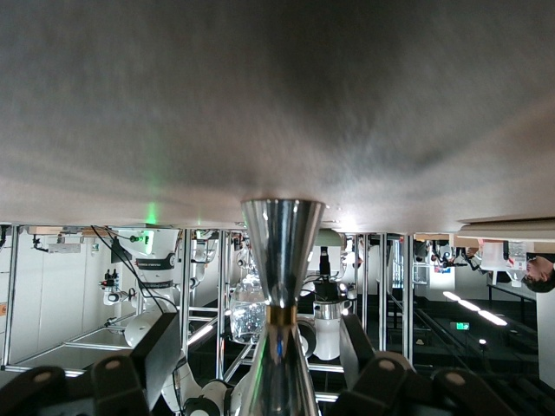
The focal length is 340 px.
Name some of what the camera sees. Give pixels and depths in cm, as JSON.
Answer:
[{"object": "jigger", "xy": [278, 286], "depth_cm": 15.2}]

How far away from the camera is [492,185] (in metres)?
0.115

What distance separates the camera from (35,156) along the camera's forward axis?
86 mm

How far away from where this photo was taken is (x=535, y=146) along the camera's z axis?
0.067 metres

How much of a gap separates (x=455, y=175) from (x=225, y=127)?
71mm

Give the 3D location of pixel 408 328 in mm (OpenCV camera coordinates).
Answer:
(628, 576, 1643)

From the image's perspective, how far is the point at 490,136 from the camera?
0.203ft

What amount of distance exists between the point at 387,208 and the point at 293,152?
15.5 centimetres

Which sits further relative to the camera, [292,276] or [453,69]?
[292,276]

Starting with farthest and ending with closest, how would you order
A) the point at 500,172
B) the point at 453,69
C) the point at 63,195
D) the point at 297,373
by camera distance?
the point at 63,195 → the point at 297,373 → the point at 500,172 → the point at 453,69

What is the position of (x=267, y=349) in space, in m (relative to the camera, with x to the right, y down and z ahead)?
(-0.006, 0.062, 0.152)

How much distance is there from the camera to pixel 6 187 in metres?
0.145

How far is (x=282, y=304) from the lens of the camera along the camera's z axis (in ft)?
0.501

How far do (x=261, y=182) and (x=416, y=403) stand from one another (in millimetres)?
84

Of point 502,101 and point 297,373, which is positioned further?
point 297,373

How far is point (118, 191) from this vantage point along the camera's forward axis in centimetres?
15.1

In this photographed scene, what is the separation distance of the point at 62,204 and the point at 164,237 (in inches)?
36.22

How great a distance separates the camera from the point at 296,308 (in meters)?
0.157
